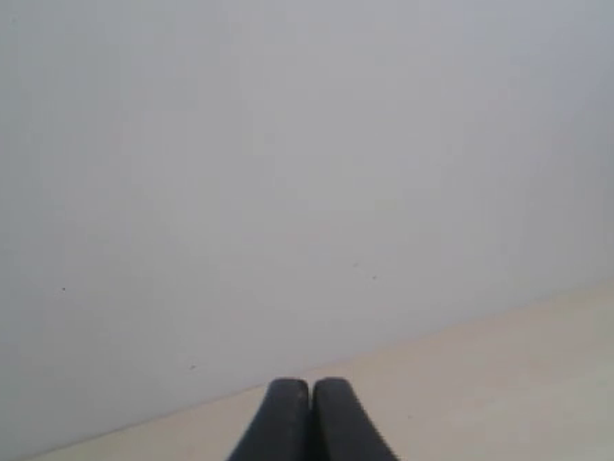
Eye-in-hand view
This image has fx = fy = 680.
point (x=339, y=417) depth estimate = 3.9 inches
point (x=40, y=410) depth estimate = 26.1 inches
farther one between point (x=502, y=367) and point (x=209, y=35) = point (x=502, y=367)
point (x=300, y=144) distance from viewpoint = 22.8 inches
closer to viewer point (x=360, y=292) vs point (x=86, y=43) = point (x=86, y=43)
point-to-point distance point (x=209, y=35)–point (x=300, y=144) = 4.6 inches
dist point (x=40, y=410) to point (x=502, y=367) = 17.2 inches
